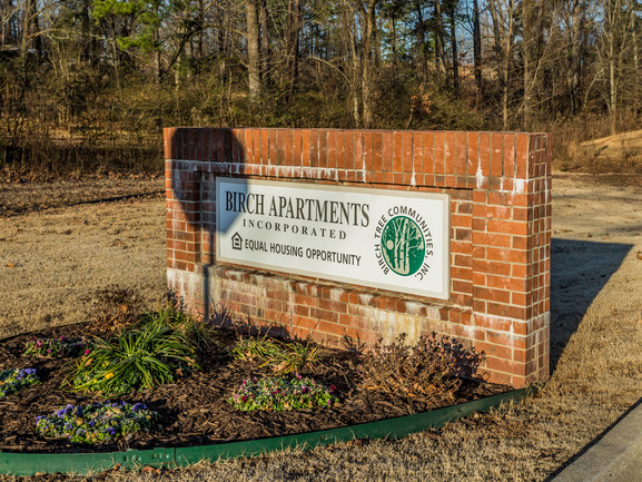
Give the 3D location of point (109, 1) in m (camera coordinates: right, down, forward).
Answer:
(-6.87, -7.78, 24.83)

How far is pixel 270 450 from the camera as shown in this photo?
148 inches

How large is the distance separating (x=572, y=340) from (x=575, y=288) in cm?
200

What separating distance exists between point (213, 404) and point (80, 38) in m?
28.1

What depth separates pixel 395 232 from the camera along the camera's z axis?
5111mm

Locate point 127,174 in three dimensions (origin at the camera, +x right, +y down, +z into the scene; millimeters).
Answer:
(-5037, -1737, 19872)

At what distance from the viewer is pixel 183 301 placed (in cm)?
648

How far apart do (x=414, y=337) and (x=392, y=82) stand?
22134 mm

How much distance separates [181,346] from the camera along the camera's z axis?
4.91m

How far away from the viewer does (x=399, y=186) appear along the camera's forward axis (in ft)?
16.7

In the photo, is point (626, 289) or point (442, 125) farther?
point (442, 125)

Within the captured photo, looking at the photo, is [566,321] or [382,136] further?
[566,321]

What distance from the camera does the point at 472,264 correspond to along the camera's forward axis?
4796 millimetres

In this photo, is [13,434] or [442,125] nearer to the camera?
[13,434]

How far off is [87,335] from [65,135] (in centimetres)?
1476

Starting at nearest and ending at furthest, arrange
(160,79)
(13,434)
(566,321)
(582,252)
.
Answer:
(13,434)
(566,321)
(582,252)
(160,79)

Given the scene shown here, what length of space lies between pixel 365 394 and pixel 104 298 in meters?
2.57

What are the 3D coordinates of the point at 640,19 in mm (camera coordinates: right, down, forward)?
(22907, -15883, 54928)

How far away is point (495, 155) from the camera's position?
4.55 m

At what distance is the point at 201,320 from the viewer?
6317mm

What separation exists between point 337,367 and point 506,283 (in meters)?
1.20

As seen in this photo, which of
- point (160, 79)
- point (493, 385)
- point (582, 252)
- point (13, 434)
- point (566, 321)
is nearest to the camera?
point (13, 434)

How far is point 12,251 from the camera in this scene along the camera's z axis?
9907 millimetres
